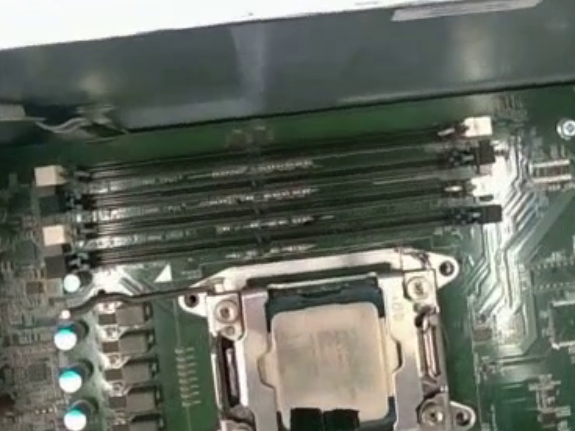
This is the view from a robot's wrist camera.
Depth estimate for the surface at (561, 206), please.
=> 23.2 cm.
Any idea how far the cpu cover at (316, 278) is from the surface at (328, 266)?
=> 0.6 cm.
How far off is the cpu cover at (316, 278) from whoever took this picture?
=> 22.5 cm.
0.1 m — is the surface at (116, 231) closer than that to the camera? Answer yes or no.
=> No.
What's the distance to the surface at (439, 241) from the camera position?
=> 23.0 cm.
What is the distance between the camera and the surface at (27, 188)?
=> 22.3 cm.
